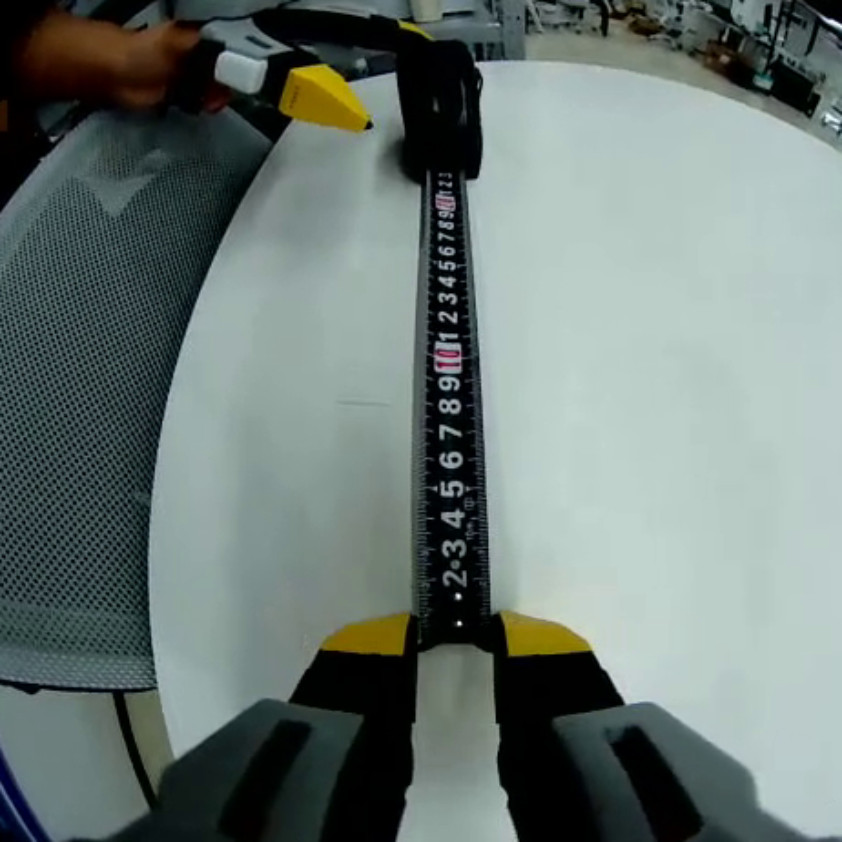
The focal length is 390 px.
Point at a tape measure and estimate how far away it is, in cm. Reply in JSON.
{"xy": [451, 538], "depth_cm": 12.0}
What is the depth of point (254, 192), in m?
0.22
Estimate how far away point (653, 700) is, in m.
0.11
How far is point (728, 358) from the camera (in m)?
0.15
